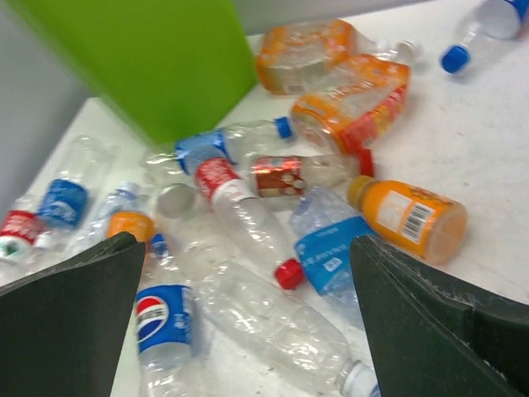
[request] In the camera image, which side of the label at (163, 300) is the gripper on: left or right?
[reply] right
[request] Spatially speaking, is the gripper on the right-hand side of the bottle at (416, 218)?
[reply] No.
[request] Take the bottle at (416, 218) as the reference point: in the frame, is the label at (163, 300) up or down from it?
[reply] down
